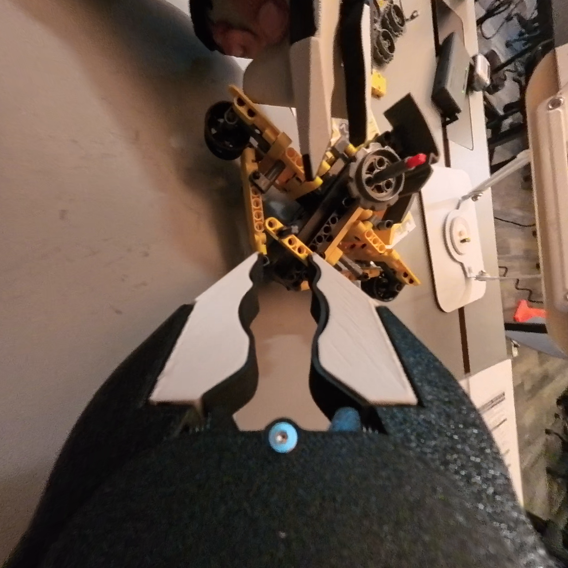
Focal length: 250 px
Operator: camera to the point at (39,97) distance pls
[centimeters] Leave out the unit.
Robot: 15.0
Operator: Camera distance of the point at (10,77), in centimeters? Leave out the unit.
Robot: 14.4
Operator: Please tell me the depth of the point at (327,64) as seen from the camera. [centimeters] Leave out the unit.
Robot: 12.8
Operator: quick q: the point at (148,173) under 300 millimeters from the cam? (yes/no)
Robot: Yes
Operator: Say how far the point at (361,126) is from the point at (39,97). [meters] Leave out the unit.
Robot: 0.214
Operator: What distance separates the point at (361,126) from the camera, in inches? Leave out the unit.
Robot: 7.6
